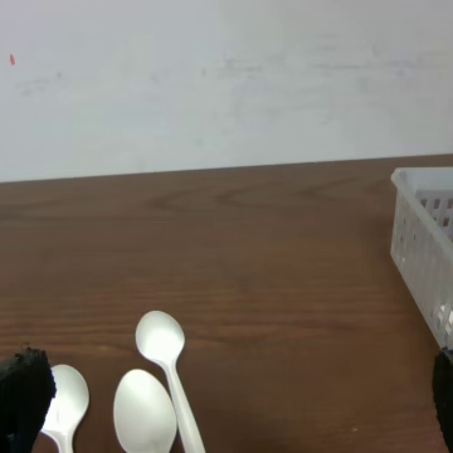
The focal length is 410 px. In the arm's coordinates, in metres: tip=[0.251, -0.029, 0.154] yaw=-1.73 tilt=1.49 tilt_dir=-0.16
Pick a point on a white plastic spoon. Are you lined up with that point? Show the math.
White plastic spoon: at (71, 402)
Spot straight below the gripper: below the picture
Error right in the picture ≈ -0.114 m
Error up in the picture ≈ 0.110 m
Picture right, in the arm's axes = (cos(yaw), sin(yaw)) = (cos(-1.73), sin(-1.73)) = (-0.159, -0.987)
Picture up, in the arm's axes = (-sin(yaw), cos(yaw)) = (0.987, -0.159)
Move = error right × picture right + error up × picture up = -0.114 × (-0.159, -0.987) + 0.110 × (0.987, -0.159) = (0.127, 0.095) m
New position = tip + move = (0.251, -0.029) + (0.127, 0.095) = (0.378, 0.066) m
Distance to move = √(0.127² + 0.095²) = 0.159 m
Lined up (within 0.02 m)? 0.159 ≥ 0.02, so no
